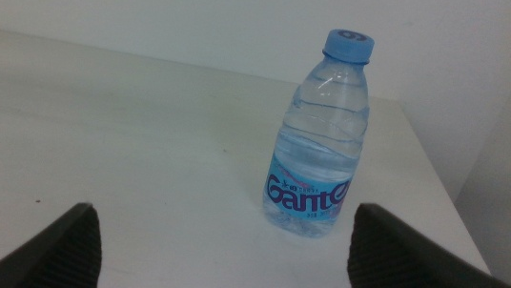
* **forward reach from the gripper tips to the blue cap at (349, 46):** 18.8 cm
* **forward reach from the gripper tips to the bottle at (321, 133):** 19.0 cm
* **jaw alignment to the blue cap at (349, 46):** 8.9 cm to the right; 1.4 cm up
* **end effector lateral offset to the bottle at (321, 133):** 7.7 cm to the right
